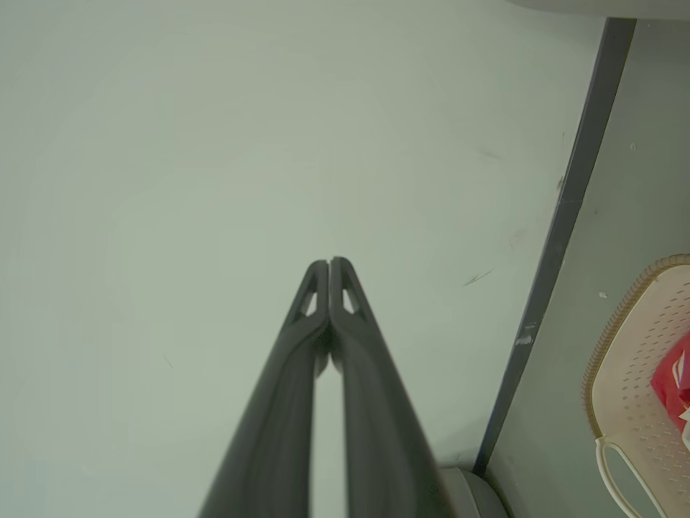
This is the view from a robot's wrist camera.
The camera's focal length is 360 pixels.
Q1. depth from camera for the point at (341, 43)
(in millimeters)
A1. Its depth is about 433 millimeters.

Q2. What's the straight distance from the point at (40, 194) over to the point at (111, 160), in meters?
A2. It's about 0.097 meters.

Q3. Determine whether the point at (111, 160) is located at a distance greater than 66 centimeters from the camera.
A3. no

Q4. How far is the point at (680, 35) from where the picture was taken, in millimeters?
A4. The depth is 405 millimeters.

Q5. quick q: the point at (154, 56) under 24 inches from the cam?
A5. yes

